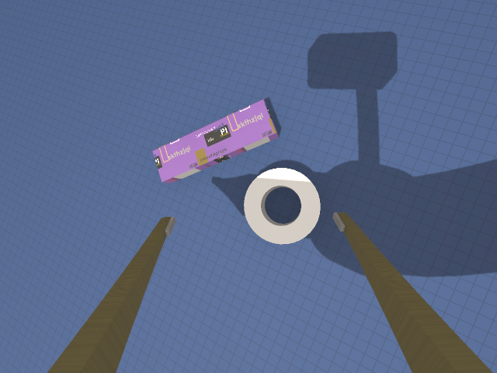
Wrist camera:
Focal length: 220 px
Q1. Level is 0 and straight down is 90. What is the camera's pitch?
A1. Around 76°

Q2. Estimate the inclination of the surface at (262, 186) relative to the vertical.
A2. Around 89°

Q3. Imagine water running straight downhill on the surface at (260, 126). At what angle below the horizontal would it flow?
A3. Around 0°

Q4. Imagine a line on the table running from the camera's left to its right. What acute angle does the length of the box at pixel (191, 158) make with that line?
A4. Around 20°

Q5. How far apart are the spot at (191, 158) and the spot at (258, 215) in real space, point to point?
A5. Around 0.080 m

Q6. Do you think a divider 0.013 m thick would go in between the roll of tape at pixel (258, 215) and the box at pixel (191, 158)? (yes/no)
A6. Yes

